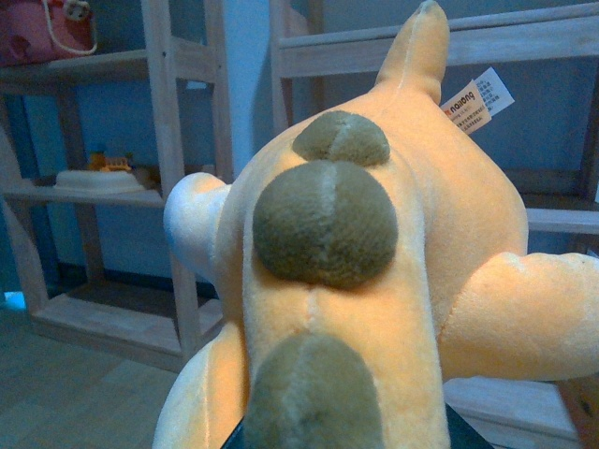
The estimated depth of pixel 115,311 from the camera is 114.6 cm.
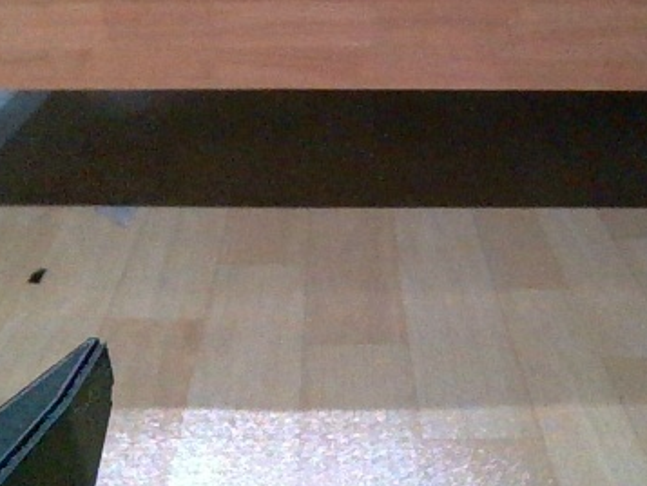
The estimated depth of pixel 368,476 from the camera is 74.1 cm.
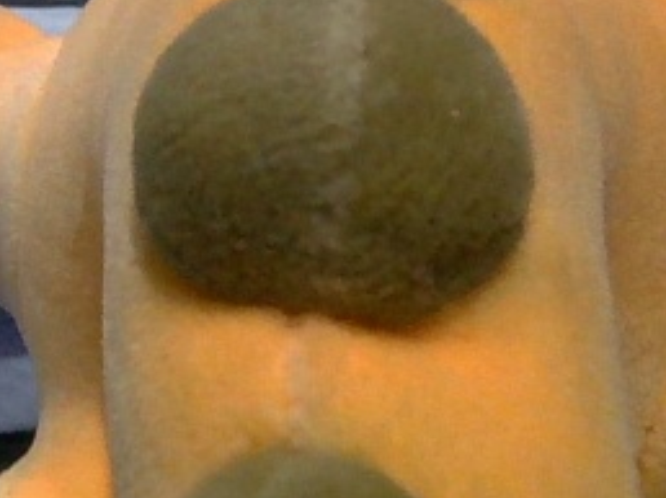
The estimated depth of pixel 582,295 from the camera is 7.0 cm.
